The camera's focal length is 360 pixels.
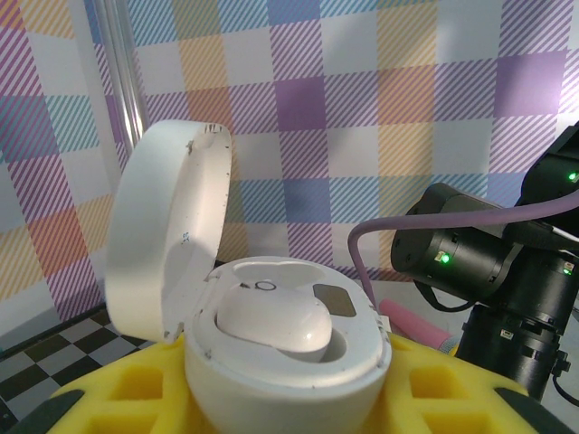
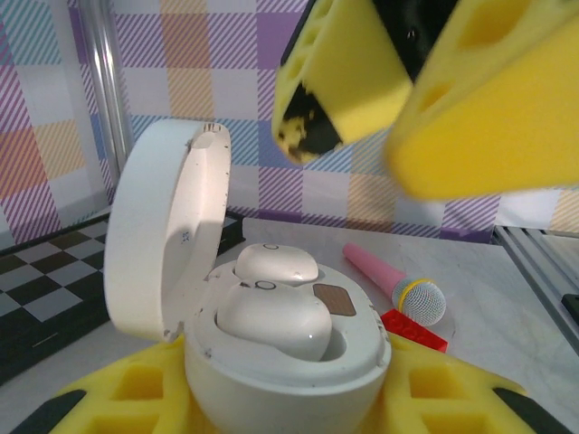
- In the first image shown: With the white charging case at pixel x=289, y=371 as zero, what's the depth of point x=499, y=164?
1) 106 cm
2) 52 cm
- 2
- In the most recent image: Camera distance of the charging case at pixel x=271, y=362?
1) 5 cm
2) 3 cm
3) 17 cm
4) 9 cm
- 1
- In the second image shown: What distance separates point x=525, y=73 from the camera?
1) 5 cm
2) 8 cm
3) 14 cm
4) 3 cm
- 1
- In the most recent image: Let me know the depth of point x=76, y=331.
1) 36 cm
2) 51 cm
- 1
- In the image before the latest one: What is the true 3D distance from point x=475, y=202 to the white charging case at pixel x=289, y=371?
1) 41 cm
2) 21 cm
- 2
